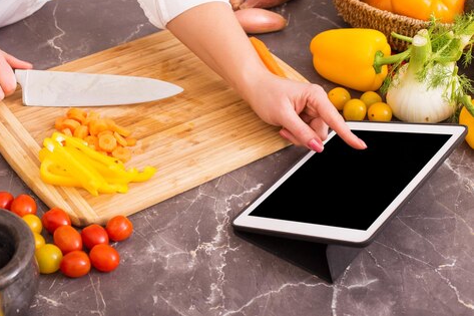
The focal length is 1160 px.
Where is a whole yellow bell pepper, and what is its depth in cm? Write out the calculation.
Location: (353, 57)
Endpoints: (311, 50), (403, 57)
Span in the image = √((403 − 311)² + (57 − 50)²) = 92 px
True span ≈ 12.4 cm
Distance = focal length × true span ÷ span in the image = 1160 × 12.4 ÷ 92 = 156.3 cm
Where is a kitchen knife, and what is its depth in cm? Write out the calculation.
Location: (88, 89)
Endpoints: (22, 87), (180, 91)
Span in the image = √((180 − 22)² + (91 − 87)²) = 158 px
True span ≈ 20.9 cm
Distance = focal length × true span ÷ span in the image = 1160 × 20.9 ÷ 158 = 153.4 cm
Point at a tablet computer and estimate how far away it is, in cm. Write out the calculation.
Location: (351, 184)
Endpoints: (234, 228), (465, 129)
Span in the image = √((465 − 234)² + (228 − 129)²) = 251 px
True span ≈ 29.4 cm
Distance = focal length × true span ÷ span in the image = 1160 × 29.4 ÷ 251 = 135.9 cm
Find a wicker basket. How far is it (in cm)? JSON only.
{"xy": [373, 17], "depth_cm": 160.1}
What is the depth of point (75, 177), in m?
1.39
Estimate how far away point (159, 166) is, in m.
1.43
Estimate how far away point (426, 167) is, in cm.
136.6
